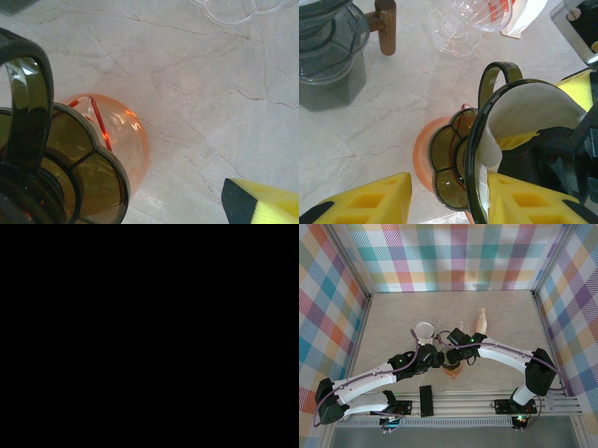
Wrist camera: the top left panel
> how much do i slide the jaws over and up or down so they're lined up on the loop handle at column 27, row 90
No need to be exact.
3 cm left and 5 cm up
